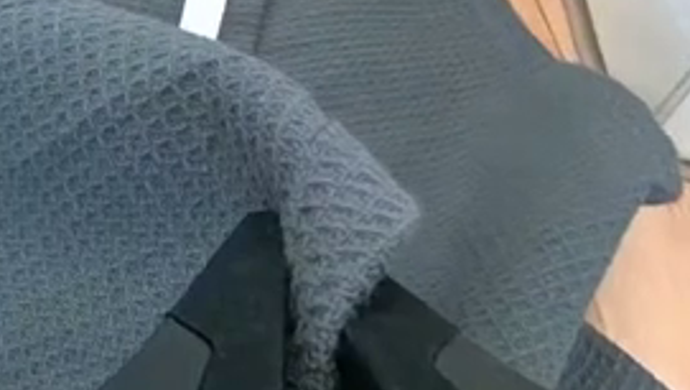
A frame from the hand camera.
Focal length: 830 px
Question: How far away does the small white label at (x=207, y=1) sit from the point where this was shot? Reply in plain English.
Answer: Measured from the camera, the small white label at (x=207, y=1) is 25.0 cm away.

Question: Nearer to camera: the spot at pixel (x=332, y=296), or the spot at pixel (x=681, y=47)? Reply in plain English.
Answer: Weighing the spot at pixel (x=332, y=296) against the spot at pixel (x=681, y=47) for camera distance, the nearer is the spot at pixel (x=332, y=296).

Question: How far does the spot at pixel (x=311, y=363) lie from the point of view of this shot? Reply in plain English.
Answer: The camera's distance to the spot at pixel (x=311, y=363) comes out to 8.4 cm.

Question: Could you estimate how far the spot at pixel (x=388, y=100) is from the camera? Reply in plain English.
Answer: From the viewpoint of this photo, the spot at pixel (x=388, y=100) is 24.9 cm away.

Question: How far into the scene is the spot at pixel (x=345, y=294), counting from the camera? Reply in plain English.
Answer: The distance between the lens and the spot at pixel (x=345, y=294) is 8.4 cm.

